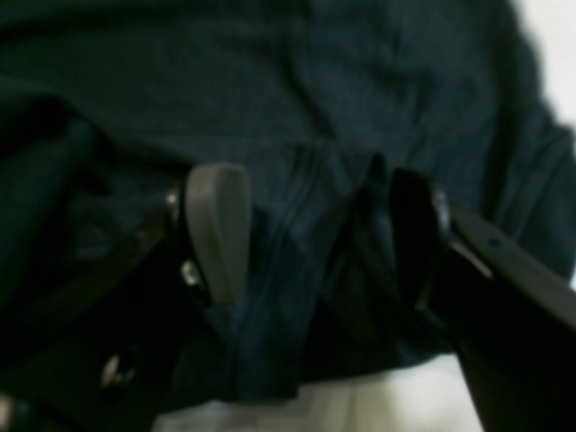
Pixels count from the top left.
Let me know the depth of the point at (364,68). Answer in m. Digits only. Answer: 0.131
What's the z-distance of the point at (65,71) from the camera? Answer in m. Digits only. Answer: 0.162
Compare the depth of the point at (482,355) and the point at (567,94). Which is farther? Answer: point at (567,94)
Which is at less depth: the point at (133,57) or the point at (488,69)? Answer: point at (488,69)
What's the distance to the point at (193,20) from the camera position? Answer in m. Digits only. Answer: 0.154
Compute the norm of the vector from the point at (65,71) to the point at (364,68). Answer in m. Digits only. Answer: 0.138
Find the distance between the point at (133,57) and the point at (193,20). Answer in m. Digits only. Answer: 0.032
